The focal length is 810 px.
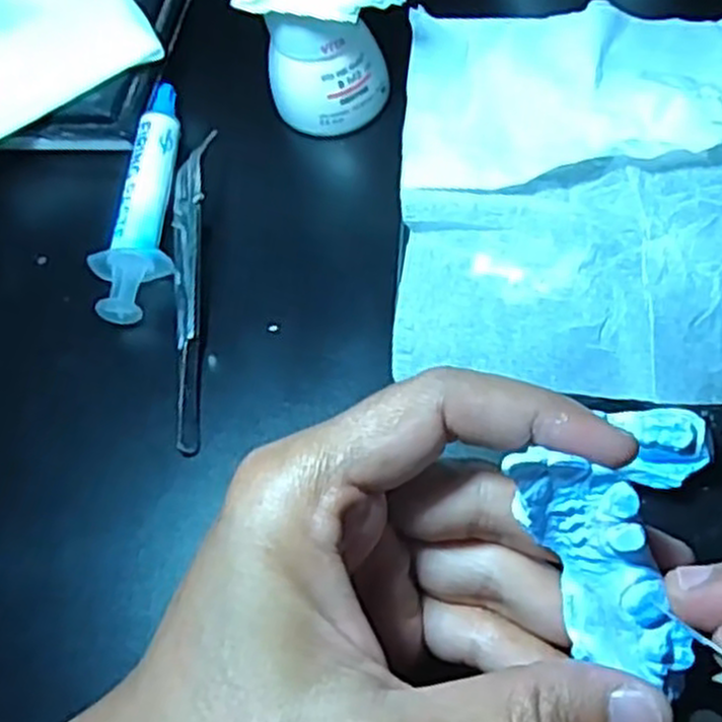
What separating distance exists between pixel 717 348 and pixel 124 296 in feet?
0.704

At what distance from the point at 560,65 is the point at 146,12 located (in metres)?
0.190

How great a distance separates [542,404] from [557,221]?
0.123 meters

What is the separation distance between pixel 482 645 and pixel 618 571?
0.150ft

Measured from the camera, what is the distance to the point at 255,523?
6.99 inches

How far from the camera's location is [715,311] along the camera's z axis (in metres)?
0.262

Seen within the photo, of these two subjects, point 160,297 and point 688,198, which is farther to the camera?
point 160,297

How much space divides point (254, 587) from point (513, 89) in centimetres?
22.6

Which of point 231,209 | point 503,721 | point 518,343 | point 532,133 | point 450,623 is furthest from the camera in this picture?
point 231,209

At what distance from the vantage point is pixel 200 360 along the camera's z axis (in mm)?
306

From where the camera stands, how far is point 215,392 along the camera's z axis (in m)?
0.307

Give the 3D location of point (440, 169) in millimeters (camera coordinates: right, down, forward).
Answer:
(30, -72, 299)

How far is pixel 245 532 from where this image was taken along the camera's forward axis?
178 millimetres

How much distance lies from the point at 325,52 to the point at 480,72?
0.062 metres

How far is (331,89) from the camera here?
32.9 centimetres

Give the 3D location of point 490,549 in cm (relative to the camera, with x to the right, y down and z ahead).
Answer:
(3.3, 4.7, 20.1)

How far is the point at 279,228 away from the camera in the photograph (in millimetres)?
354

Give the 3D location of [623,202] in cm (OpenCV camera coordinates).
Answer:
(9.8, -5.9, 29.0)

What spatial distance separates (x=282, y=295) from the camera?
33.8 cm

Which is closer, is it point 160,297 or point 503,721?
point 503,721

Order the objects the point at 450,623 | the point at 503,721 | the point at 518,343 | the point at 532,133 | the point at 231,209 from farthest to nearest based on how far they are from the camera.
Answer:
the point at 231,209 > the point at 532,133 > the point at 518,343 > the point at 450,623 > the point at 503,721

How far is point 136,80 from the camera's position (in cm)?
36.3

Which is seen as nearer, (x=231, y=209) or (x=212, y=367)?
(x=212, y=367)
